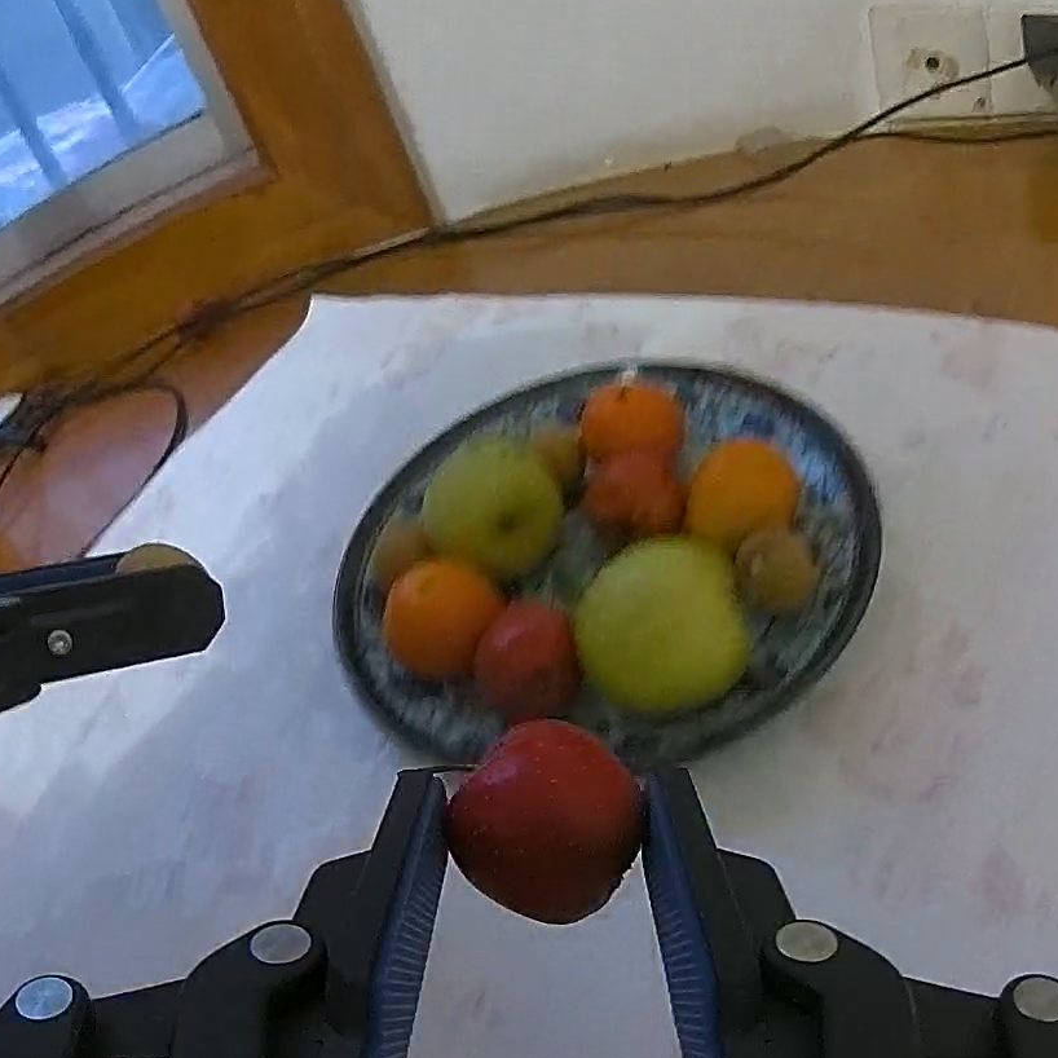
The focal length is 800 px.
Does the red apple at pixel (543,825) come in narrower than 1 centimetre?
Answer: no
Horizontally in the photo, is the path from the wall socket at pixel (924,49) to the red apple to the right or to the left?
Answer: left
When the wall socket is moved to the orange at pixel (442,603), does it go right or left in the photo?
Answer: left
